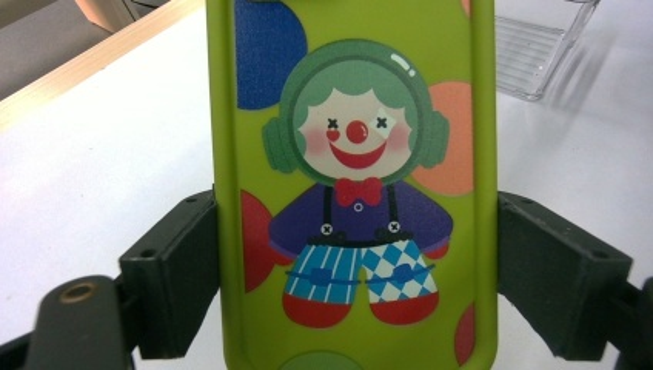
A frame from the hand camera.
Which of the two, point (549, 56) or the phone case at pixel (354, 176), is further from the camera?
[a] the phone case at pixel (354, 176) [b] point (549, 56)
[b]
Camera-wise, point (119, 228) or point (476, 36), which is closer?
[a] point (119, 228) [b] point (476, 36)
[b]
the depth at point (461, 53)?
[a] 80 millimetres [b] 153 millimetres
[a]
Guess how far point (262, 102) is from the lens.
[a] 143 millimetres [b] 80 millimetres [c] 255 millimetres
[b]
